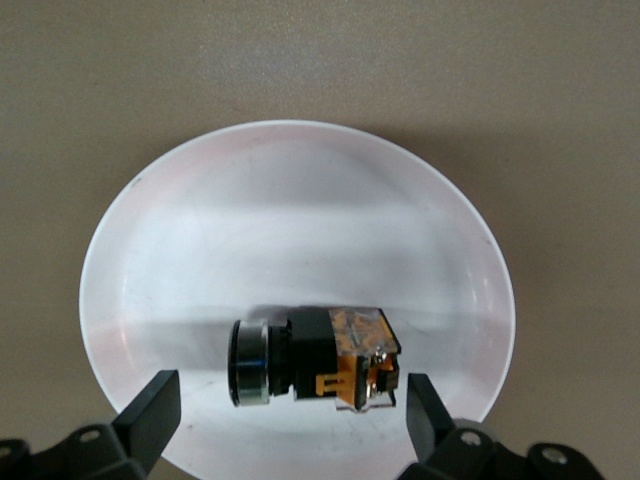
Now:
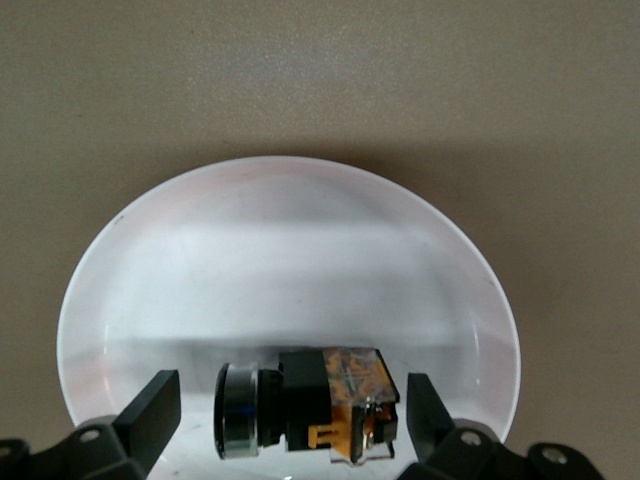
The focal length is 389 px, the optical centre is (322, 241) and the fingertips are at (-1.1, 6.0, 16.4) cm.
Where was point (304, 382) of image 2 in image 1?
[311, 336]
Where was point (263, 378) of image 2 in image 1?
[273, 333]
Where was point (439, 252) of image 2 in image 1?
[441, 215]
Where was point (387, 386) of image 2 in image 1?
[389, 339]
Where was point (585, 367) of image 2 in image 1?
[576, 326]
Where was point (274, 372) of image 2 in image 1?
[283, 328]
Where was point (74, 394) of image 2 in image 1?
[97, 355]
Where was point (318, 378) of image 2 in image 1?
[325, 333]
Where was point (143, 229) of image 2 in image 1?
[158, 193]
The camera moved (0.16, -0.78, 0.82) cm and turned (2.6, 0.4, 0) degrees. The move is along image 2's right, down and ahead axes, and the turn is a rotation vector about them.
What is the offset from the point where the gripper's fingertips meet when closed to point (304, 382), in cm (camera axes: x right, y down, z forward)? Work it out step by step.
Same point in image 1: (311, 336)
Lens distortion: small
Corrected for the turn = (311, 336) rotated by (-2.6, -0.4, 0) degrees = (308, 355)
Parallax in y = 355 - 382 = -27 px
Pixels from centre = 355 - 241 = 114 px
Depth = (focal length * move down - pixels from centre * move ahead) / parallax = (389 * (-0.78) - 114 * 0.82) / (-27) = (-303.42 - 93.48) / (-27) = -396.9 / (-27) = 14.7 cm
Right of the camera = (x - centre x) * depth / focal length = (304 - 322) * 14.7 / 389 = -0.7 cm
Down from the camera = (y - centre y) * depth / focal length = (382 - 241) * 14.7 / 389 = 5.3 cm
From the fingertips = (right, down, depth) - fingertips = (-0.7, 5.3, 14.7) - (-1.1, 6.0, 16.4) = (0.4, -0.7, -1.7) cm
Between the fingers? yes
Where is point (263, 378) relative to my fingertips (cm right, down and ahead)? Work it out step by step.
Same point in image 1: (273, 333)
Lens distortion: small
Corrected for the turn = (273, 333) rotated by (-2.6, -0.4, 0) degrees = (270, 352)
Parallax in y = 352 - 378 = -26 px
Pixels from centre = 352 - 241 = 111 px
Depth = (focal length * move down - pixels from centre * move ahead) / parallax = (389 * (-0.78) - 111 * 0.82) / (-26) = (-303.42 - 91.02) / (-26) = -394.44 / (-26) = 15.2 cm
Right of the camera = (x - centre x) * depth / focal length = (263 - 322) * 15.2 / 389 = -2.3 cm
Down from the camera = (y - centre y) * depth / focal length = (378 - 241) * 15.2 / 389 = 5.4 cm
From the fingertips = (right, down, depth) - fingertips = (-2.3, 5.4, 15.2) - (-1.1, 6.0, 16.4) = (-1.2, -0.6, -1.2) cm
Between the fingers? yes
